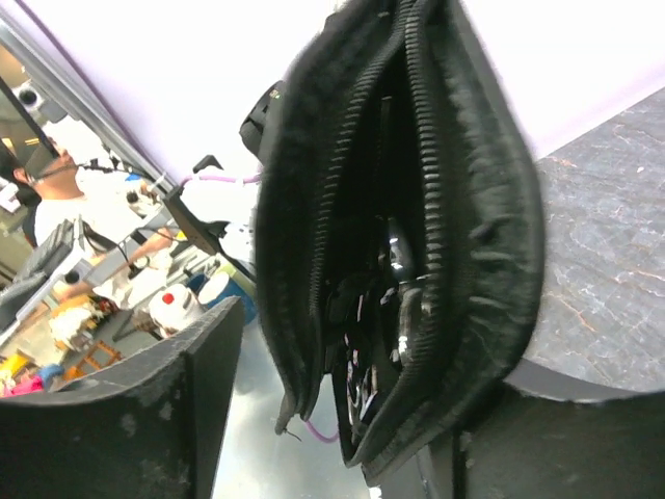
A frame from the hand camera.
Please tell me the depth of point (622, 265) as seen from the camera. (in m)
Around 0.494 m
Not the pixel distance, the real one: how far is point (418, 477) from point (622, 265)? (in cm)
Around 35.6 cm
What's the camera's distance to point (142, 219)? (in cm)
Around 77.8 cm
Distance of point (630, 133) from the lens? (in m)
Around 0.636 m
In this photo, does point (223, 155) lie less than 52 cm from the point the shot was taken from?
No
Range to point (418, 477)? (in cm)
Around 46.1 cm
